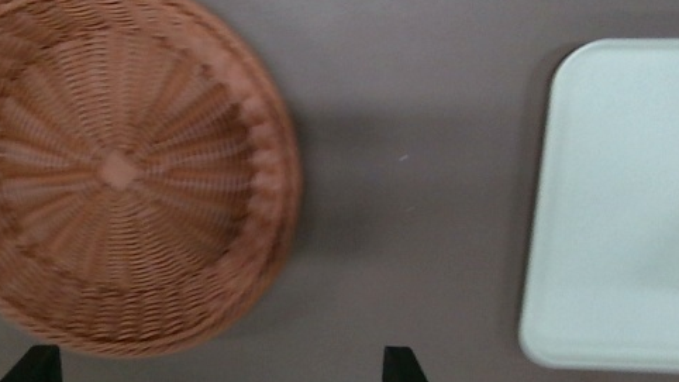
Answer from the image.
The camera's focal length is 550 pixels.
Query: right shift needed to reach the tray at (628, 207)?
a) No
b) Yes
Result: b
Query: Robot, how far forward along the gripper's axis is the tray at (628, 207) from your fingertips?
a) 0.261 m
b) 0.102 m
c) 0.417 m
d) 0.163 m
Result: a
